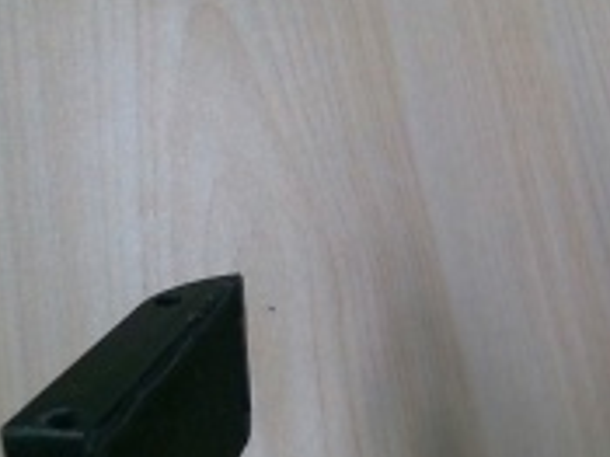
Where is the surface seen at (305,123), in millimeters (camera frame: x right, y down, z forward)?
(1, -21, 159)

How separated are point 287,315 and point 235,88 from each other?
0.160 feet

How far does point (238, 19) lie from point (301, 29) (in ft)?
0.045

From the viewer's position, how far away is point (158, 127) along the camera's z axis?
0.542 feet

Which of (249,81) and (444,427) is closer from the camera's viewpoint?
(444,427)

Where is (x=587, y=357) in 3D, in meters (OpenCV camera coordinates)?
(0.053, 0.024, 0.136)

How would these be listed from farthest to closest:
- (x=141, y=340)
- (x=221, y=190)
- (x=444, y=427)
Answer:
(x=221, y=190), (x=444, y=427), (x=141, y=340)

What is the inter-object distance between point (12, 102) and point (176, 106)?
0.114 ft

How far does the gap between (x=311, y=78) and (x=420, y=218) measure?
0.037 meters

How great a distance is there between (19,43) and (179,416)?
0.127 meters

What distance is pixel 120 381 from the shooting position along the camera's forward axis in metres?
0.069

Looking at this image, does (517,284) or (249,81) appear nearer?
(517,284)

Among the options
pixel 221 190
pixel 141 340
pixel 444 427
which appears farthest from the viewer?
pixel 221 190

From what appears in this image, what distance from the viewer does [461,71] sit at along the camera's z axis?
0.505ft

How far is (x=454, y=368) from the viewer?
141mm

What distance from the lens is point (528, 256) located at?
0.468 feet

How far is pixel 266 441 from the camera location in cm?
14.6

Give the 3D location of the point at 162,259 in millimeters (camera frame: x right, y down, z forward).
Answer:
(-27, 6, 159)

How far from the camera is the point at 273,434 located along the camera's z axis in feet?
0.479

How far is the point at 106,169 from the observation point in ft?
0.544

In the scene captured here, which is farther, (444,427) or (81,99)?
(81,99)

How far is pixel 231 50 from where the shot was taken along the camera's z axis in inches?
6.53

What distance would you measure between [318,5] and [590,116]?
0.062 meters
